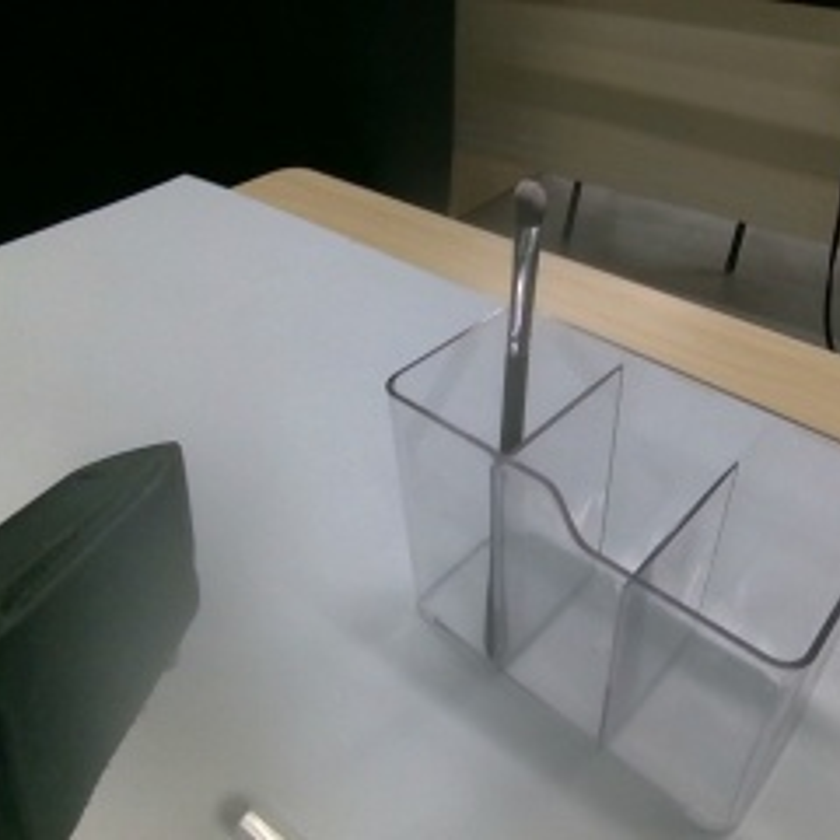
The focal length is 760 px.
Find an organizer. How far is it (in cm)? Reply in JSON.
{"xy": [715, 488], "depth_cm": 20.8}
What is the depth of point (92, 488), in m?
0.077
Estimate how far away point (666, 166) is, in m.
1.505
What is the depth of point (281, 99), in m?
1.075
